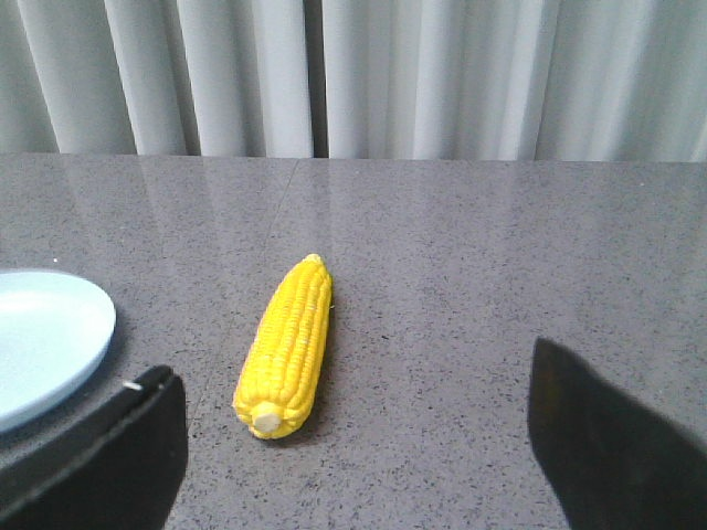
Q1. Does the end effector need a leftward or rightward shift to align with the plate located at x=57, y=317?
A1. left

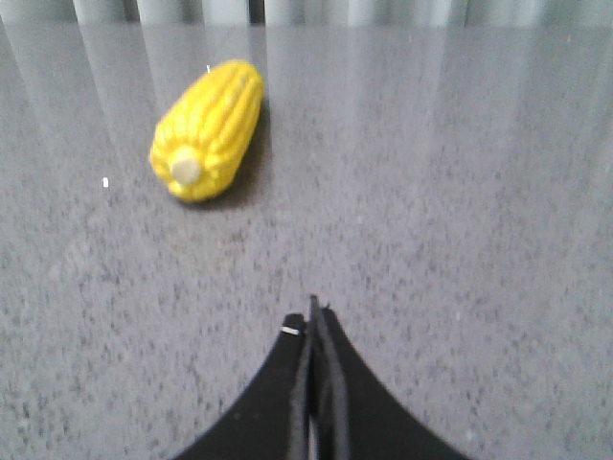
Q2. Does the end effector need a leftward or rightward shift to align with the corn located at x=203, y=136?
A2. left

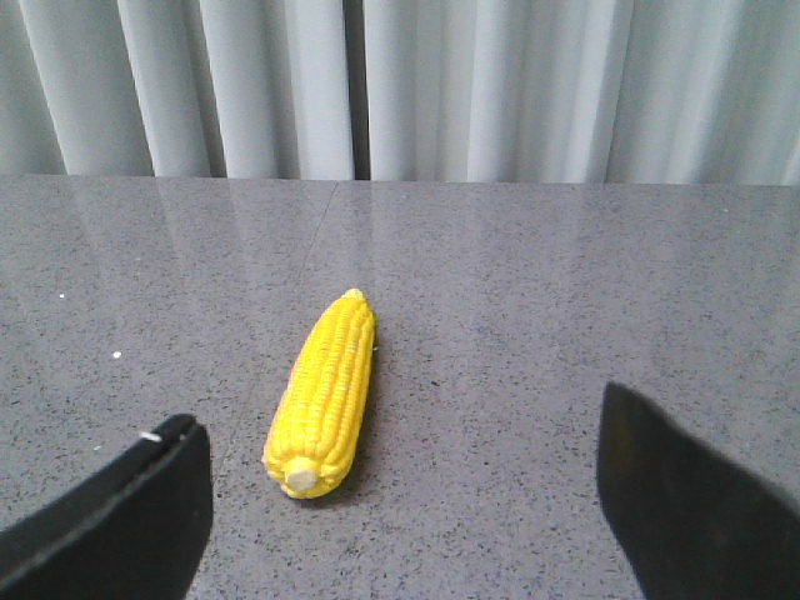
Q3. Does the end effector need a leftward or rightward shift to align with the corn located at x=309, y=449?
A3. left

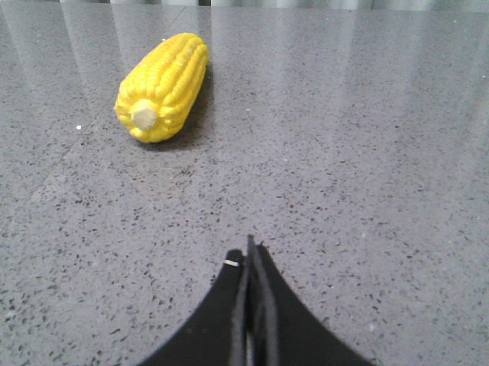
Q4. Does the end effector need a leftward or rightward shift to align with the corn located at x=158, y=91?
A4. left

